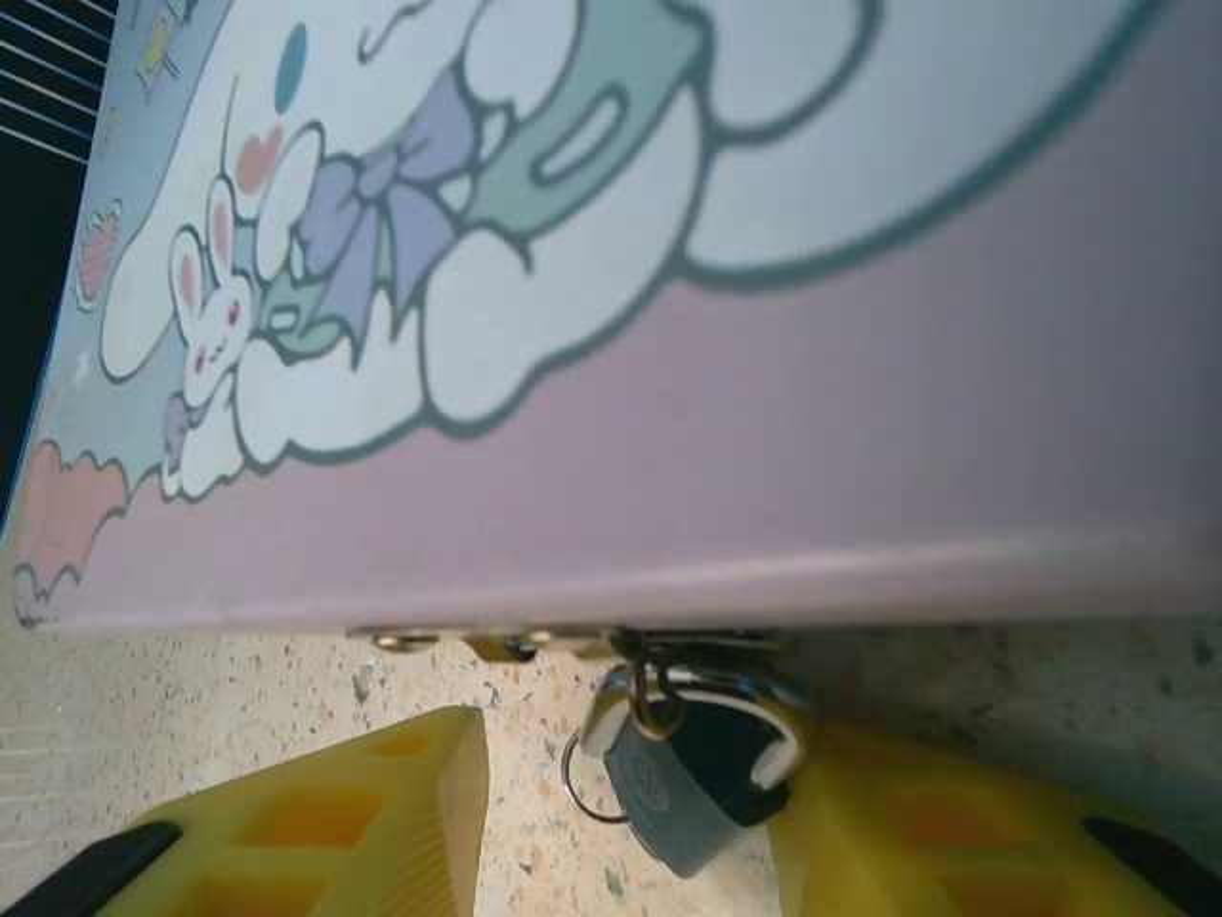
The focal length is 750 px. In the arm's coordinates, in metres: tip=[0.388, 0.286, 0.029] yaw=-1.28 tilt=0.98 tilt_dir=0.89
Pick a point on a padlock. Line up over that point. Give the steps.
Padlock: pixel (688, 788)
Going straight down, the gripper lands at: (624, 743)
Error right in the image ≈ 0.011 m
Error up in the image ≈ -0.004 m
Image right, in the arm's axes = (cos(yaw), sin(yaw)) = (cos(-1.28), sin(-1.28)) = (0.287, -0.958)
Image up, in the arm's axes = (-sin(yaw), cos(yaw)) = (0.958, 0.287)
Move = error right * image right + error up * image up = 0.011 * (0.287, -0.958) + (-0.004) * (0.958, 0.287) = (-0.001, -0.012) m
Target = tip + move = (0.388, 0.286) + (-0.001, -0.012) = (0.387, 0.274) m
Length of the move = sqrt((-0.001)^2 + (-0.012)^2) = 0.012 m
Lined up before moving (within 0.02 m)? 0.012 < 0.02, so yes
